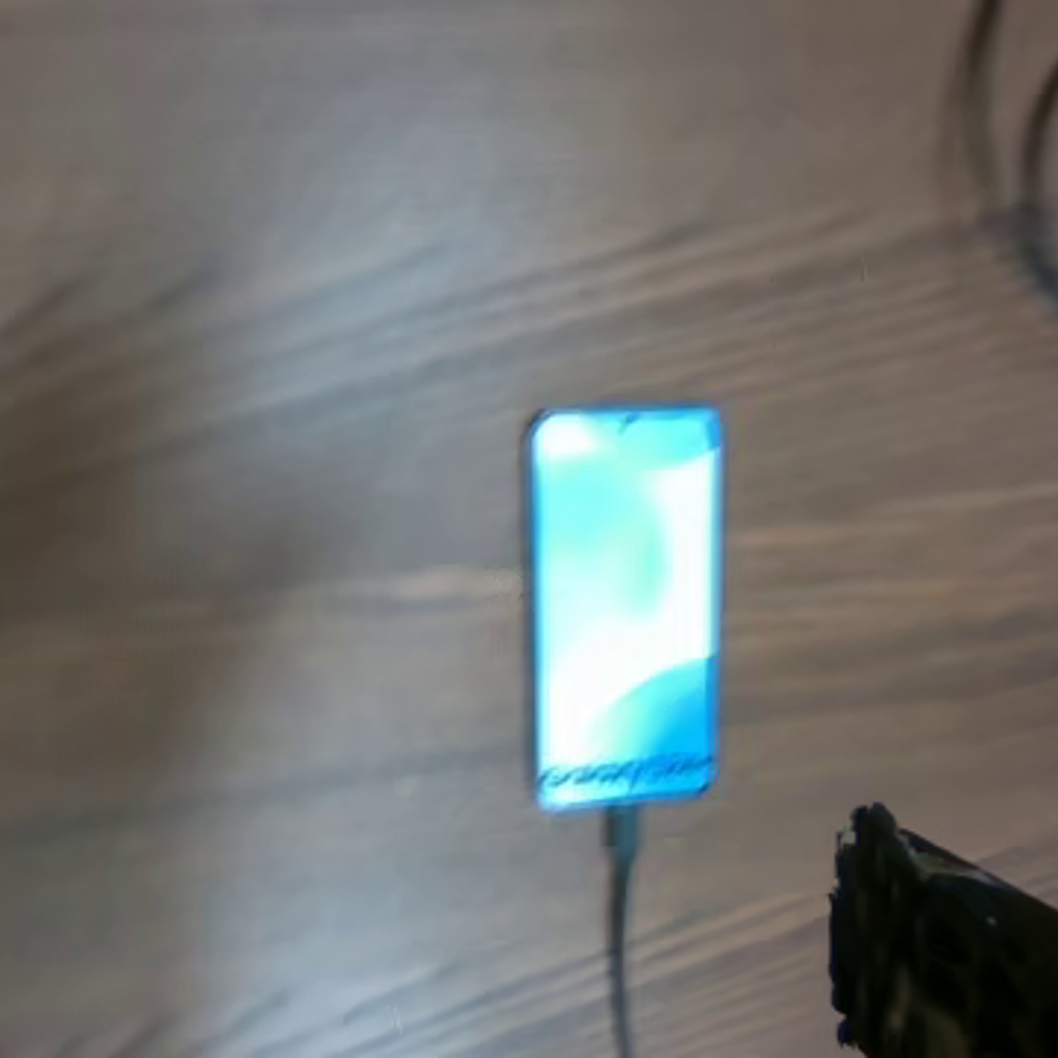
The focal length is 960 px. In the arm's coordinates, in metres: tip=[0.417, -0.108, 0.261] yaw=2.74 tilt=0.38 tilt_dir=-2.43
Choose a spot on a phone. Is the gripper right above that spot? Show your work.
Phone: at (621, 459)
Going straight down, the gripper lands at: (266, 538)
Gap right in the picture ≈ 0.133 m
Gap up in the picture ≈ 0.030 m
Picture right, in the arm's axes = (cos(yaw), sin(yaw)) = (cos(2.74), sin(2.74)) = (-0.920, 0.391)
Picture up, in the arm's axes = (-sin(yaw), cos(yaw)) = (-0.391, -0.920)
Move = gap right × picture right + gap up × picture up = 0.133 × (-0.920, 0.391) + 0.030 × (-0.391, -0.920) = (-0.134, 0.024) m
Target = tip + move = (0.417, -0.108) + (-0.134, 0.024) = (0.283, -0.084) m
Distance to move = √((-0.134)² + 0.024²) = 0.136 m
Lined up (within 0.02 m)? 0.136 ≥ 0.02, so no
